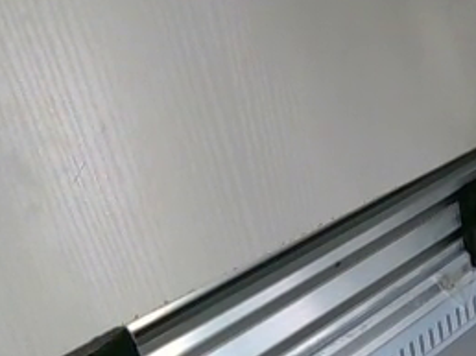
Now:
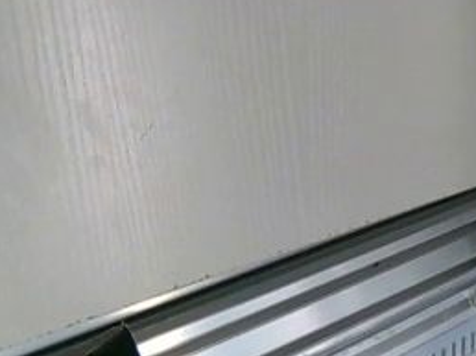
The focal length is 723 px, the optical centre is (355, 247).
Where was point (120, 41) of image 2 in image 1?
[37, 90]
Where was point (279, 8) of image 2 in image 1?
[193, 32]
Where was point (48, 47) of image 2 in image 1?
out of view
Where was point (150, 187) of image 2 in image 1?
[92, 225]
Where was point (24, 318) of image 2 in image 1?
out of view
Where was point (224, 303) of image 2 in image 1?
[187, 325]
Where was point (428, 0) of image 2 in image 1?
[345, 0]
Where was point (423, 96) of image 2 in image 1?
[356, 94]
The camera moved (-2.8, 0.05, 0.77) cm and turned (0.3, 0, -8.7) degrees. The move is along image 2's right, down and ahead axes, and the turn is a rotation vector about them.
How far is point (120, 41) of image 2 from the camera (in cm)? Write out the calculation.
Match in image 1: (37, 90)
Lens distortion: small
Corrected for the turn = (37, 90) rotated by (-0.3, 0, 8.7) degrees = (64, 48)
Shift in x = 64 - 120 = -56 px
Pixels from centre = 64 - 355 = -291 px
Depth = (focal length * move right - pixels from centre * move ahead) / shift = (723 * (-2.8) - (-291) * 0.77) / (-56) = (-2024.4 - (-224.07)) / (-56) = -1800.33 / (-56) = 32.1 cm
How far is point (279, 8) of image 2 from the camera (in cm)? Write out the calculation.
Match in image 1: (193, 32)
Lens distortion: small
Corrected for the turn = (193, 32) rotated by (-0.3, 0, 8.7) degrees = (227, 14)
Shift in x = 227 - 279 = -52 px
Pixels from centre = 227 - 355 = -128 px
Depth = (focal length * move right - pixels from centre * move ahead) / shift = (723 * (-2.8) - (-128) * 0.77) / (-52) = (-2024.4 - (-98.56)) / (-52) = -1925.84 / (-52) = 37.0 cm
